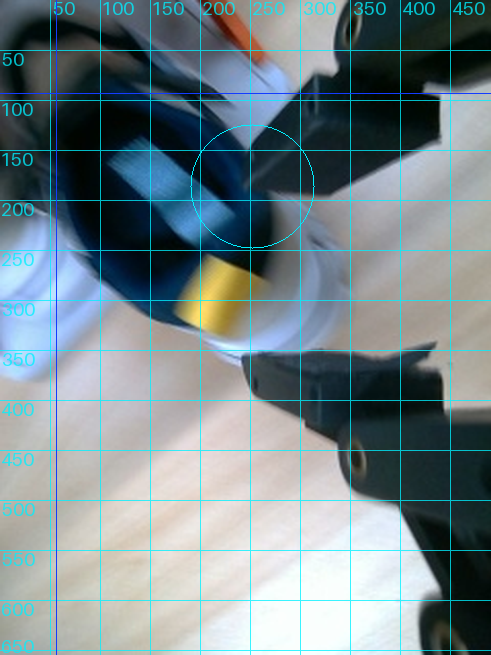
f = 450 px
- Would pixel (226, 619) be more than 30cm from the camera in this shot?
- No
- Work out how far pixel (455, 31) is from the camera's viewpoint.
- 5.2cm
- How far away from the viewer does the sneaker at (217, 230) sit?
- 14.4cm
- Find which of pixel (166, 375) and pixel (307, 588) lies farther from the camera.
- Pixel (166, 375)
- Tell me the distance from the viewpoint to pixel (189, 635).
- 23.1cm
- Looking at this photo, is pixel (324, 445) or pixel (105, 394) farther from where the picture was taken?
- Pixel (105, 394)
